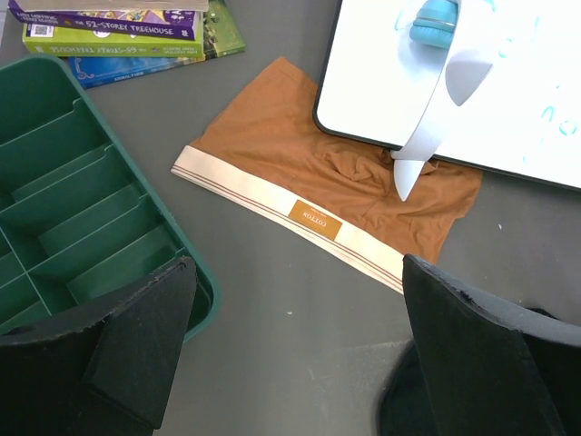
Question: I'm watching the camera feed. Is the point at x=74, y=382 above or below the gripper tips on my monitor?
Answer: below

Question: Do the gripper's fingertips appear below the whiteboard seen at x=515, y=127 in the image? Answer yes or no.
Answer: yes

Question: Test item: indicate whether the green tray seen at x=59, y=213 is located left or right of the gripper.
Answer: left

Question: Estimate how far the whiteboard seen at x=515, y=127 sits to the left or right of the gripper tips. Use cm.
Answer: right by 25.2

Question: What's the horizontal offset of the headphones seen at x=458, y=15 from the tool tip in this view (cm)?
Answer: right by 13.5

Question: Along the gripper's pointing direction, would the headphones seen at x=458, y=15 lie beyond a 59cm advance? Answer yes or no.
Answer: no

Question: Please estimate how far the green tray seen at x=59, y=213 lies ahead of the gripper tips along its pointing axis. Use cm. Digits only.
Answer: 14.4

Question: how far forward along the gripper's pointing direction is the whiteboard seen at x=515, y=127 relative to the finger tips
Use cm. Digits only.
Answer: 26.4

